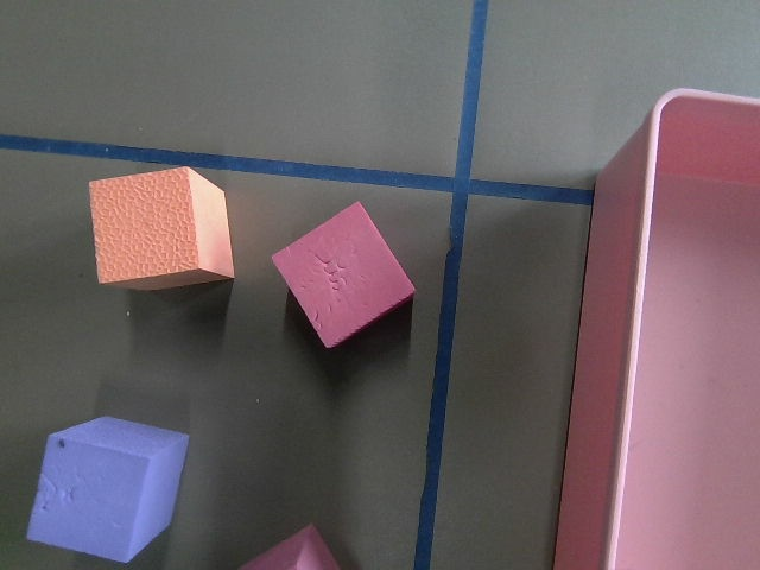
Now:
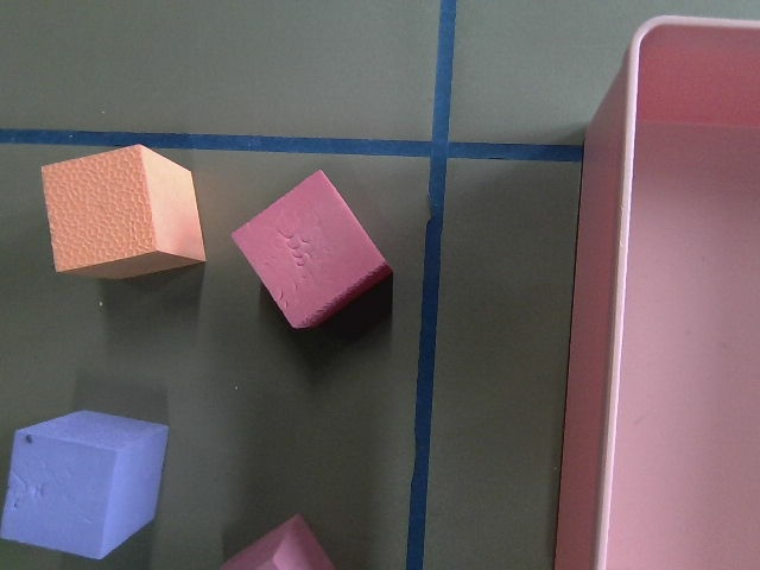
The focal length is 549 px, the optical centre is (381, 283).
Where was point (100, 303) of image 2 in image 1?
[127, 312]
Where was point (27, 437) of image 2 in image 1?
[60, 441]
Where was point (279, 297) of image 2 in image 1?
[314, 318]
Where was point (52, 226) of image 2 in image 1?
[97, 239]
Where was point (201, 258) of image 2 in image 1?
[230, 274]
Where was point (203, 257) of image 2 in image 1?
[232, 273]
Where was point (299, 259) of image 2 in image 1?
[335, 283]
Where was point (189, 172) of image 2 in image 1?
[222, 192]
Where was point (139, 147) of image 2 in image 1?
[187, 169]
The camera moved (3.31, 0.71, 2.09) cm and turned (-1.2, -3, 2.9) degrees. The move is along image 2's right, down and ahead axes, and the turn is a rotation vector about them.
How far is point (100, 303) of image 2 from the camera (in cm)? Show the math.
In image 1: (127, 312)
Lens distortion: small
Without the rotation = (127, 312) rotated by (1.2, 3, -2.9) degrees = (163, 312)
Parallax in x = 163 - 100 = 63 px
Pixels from centre = 163 - 381 = -218 px
Depth = (focal length * move right - pixels from centre * move ahead) / parallax = (549 * 3.31 - (-218) * 2.09) / 63 = (1817.19 - (-455.62)) / 63 = 2272.81 / 63 = 36.1 cm
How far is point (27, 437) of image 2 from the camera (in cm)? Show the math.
In image 1: (60, 441)
Lens distortion: small
Without the rotation = (60, 441) rotated by (1.2, 3, -2.9) degrees = (107, 439)
Parallax in x = 107 - 27 = 80 px
Pixels from centre = 107 - 381 = -274 px
Depth = (focal length * move right - pixels from centre * move ahead) / parallax = (549 * 3.31 - (-274) * 2.09) / 80 = (1817.19 - (-572.66)) / 80 = 2389.85 / 80 = 29.9 cm
